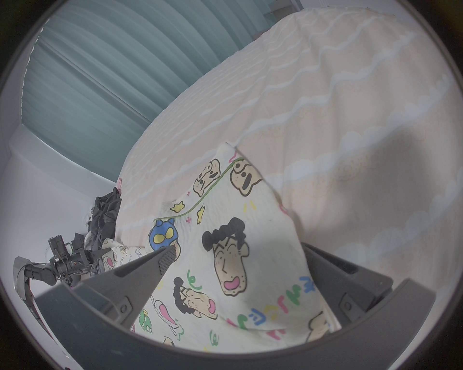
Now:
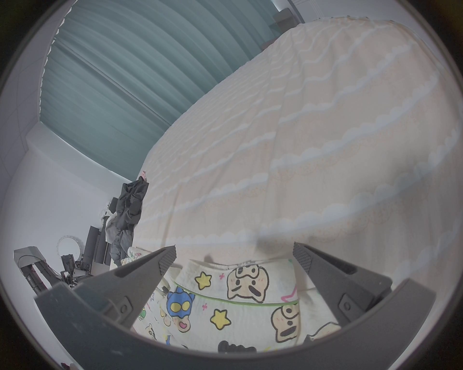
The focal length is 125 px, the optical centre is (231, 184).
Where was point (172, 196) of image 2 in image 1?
[137, 237]
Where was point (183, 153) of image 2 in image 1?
[151, 171]
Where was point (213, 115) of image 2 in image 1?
[190, 118]
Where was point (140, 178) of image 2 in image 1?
[115, 189]
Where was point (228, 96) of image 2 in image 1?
[210, 92]
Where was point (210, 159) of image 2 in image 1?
[175, 198]
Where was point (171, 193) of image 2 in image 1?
[136, 231]
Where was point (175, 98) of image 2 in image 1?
[157, 93]
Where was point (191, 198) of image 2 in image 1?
hidden
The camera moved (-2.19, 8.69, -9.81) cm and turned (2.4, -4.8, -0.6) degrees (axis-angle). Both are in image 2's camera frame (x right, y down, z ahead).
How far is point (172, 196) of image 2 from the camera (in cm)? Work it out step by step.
Same point in image 1: (137, 237)
Lens distortion: too large to triangulate
Depth by eye ≈ 32.7 cm
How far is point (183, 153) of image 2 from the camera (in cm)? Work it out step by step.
Same point in image 1: (151, 171)
Lens distortion: too large to triangulate
Depth by eye ≈ 44.0 cm
